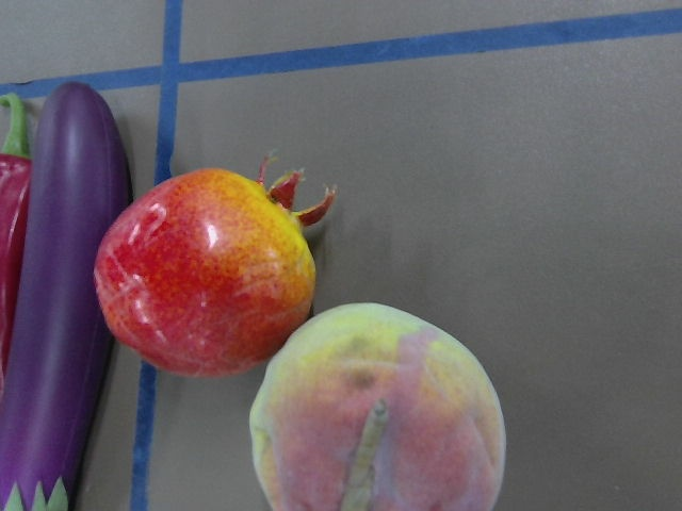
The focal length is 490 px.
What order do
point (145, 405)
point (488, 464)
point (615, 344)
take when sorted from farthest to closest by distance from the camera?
1. point (145, 405)
2. point (615, 344)
3. point (488, 464)

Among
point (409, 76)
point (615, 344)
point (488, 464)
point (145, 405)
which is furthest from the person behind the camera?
point (145, 405)

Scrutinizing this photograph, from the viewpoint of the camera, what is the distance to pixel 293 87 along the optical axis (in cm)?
22.9

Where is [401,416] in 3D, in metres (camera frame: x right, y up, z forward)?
(0.017, -0.045, 0.137)

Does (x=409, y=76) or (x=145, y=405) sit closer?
(x=409, y=76)

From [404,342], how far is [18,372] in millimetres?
176

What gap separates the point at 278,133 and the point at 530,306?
0.133m

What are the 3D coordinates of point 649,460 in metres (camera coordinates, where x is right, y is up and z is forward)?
(0.113, -0.076, 0.179)

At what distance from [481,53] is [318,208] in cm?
9.7

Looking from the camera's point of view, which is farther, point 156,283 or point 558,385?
point 558,385

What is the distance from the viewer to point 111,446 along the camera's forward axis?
23.8 centimetres

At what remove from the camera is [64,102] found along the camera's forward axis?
0.736ft

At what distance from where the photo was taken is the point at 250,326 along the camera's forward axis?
0.163m

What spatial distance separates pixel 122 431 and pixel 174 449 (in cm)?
3.0

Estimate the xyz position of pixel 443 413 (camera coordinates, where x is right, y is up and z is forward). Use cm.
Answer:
(2.9, -4.5, 13.8)

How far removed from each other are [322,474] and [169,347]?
0.063 meters

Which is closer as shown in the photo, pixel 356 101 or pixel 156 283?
pixel 156 283

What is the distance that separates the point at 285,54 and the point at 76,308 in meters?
0.148

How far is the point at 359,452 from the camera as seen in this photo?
138mm

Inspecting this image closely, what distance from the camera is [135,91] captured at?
25.2 cm

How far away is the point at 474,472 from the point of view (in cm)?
13.9

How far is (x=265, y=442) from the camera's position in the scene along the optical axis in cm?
15.1

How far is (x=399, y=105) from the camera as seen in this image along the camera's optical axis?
0.705 ft
